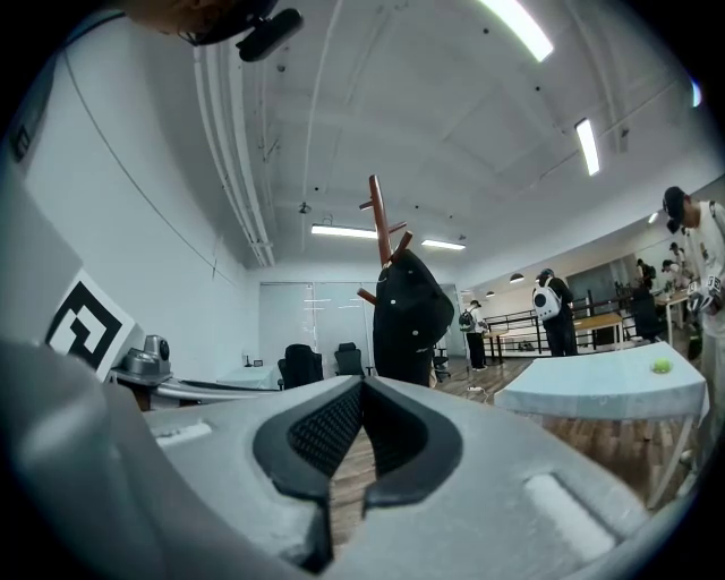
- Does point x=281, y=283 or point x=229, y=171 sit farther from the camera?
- Point x=281, y=283.
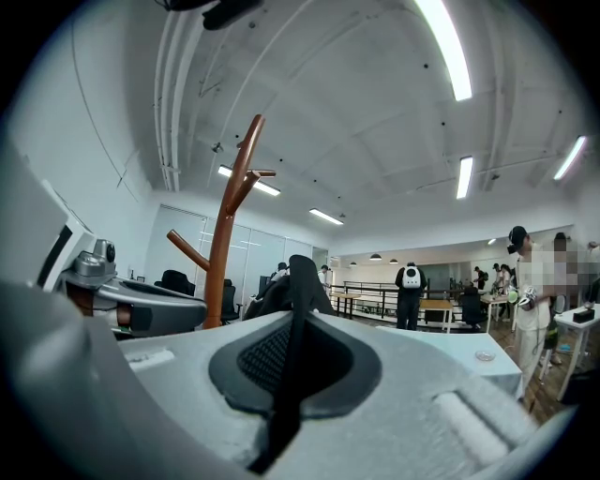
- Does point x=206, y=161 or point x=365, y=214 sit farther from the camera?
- Point x=365, y=214.
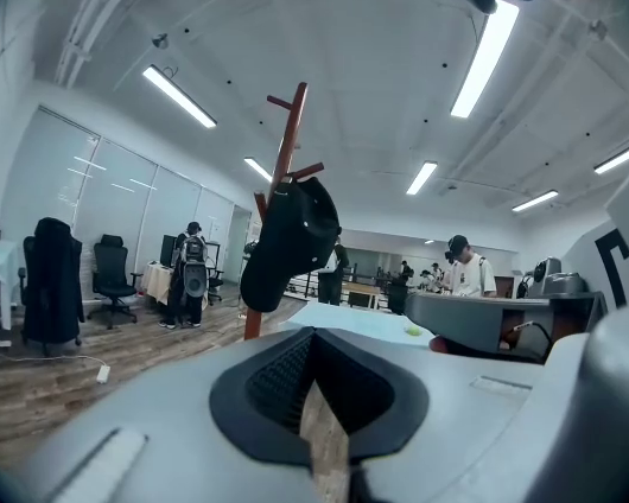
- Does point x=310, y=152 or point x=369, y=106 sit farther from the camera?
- Point x=310, y=152.
